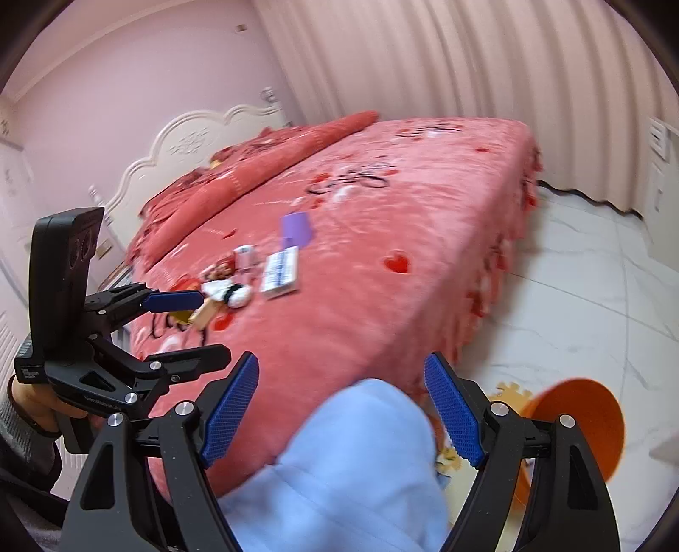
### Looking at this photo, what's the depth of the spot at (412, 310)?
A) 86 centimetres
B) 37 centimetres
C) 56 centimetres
B

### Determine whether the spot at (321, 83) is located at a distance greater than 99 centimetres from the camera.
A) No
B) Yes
B

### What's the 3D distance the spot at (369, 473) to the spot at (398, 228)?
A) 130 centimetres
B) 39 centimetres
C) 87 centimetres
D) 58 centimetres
B

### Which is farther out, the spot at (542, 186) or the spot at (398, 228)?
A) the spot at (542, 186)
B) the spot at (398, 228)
A

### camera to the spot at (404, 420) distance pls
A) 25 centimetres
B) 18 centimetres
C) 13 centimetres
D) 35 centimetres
A

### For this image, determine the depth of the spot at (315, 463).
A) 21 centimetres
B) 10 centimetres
A

